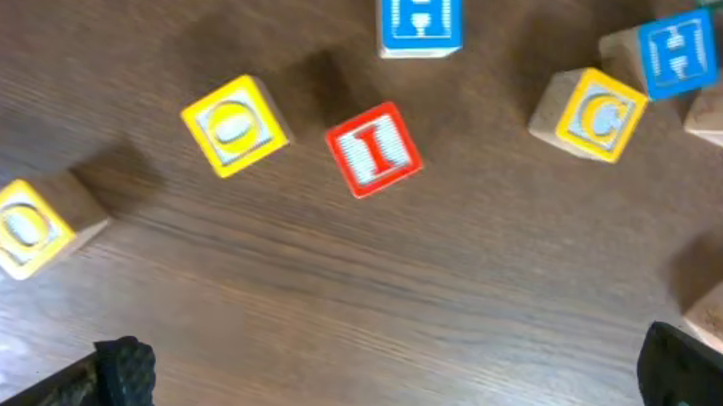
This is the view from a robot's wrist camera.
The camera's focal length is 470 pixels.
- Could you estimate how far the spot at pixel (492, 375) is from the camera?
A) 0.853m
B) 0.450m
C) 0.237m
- C) 0.237m
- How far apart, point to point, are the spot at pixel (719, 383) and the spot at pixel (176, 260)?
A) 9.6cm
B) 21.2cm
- B) 21.2cm
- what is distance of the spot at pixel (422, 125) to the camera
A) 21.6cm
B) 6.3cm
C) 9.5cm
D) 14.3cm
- A) 21.6cm
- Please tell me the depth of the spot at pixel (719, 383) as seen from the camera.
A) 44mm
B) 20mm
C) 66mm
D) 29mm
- C) 66mm
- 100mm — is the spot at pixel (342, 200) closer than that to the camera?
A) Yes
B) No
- B) No
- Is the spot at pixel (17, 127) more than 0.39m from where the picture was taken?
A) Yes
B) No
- B) No
